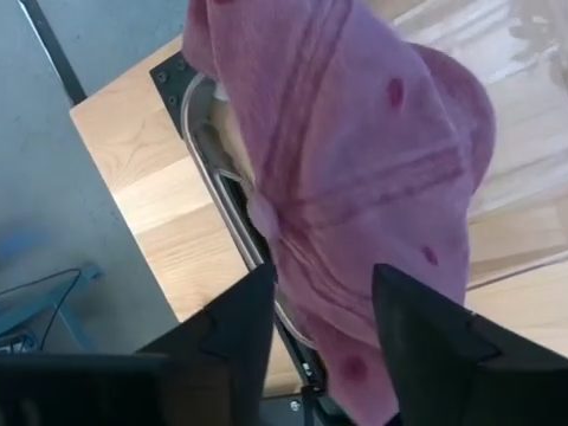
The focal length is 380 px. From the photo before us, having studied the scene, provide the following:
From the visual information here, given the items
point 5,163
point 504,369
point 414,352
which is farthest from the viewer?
point 5,163

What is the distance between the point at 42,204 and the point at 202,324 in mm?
1609

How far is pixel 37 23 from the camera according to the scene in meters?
1.21

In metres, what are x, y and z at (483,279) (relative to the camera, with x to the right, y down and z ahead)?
(0.158, 0.053, 0.303)

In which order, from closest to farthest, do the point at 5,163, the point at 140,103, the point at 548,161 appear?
the point at 548,161, the point at 140,103, the point at 5,163

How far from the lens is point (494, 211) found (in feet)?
0.94

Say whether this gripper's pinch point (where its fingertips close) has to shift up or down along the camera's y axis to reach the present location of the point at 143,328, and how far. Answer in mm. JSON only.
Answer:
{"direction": "down", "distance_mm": 416}

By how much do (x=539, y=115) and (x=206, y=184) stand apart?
9.88 inches

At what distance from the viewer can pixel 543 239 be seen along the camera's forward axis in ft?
0.93

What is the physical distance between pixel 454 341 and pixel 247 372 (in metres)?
0.04

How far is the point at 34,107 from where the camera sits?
1.29 meters

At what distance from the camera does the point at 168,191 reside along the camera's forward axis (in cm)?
34.7

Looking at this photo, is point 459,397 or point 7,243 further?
point 7,243

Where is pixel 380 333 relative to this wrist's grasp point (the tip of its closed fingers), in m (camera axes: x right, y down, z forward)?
(0.015, 0.011, -0.012)

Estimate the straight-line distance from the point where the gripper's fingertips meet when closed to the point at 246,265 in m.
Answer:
0.23

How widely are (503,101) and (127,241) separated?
130.2 centimetres

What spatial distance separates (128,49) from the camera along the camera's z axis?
1152mm

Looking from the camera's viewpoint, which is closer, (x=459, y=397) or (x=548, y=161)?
(x=459, y=397)

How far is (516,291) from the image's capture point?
29.8cm

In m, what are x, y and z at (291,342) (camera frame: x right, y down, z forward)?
(0.007, 0.120, 0.354)

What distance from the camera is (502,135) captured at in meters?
0.27

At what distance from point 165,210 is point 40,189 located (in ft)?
4.27

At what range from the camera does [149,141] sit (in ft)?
1.10

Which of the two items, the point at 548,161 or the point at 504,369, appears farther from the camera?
the point at 548,161

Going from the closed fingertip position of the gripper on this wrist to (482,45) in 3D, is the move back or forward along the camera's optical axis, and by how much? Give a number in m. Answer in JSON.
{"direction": "forward", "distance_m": 0.150}

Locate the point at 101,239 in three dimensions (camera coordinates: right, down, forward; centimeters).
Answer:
(-66.2, 9.6, 137.6)

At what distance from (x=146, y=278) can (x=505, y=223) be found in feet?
4.22
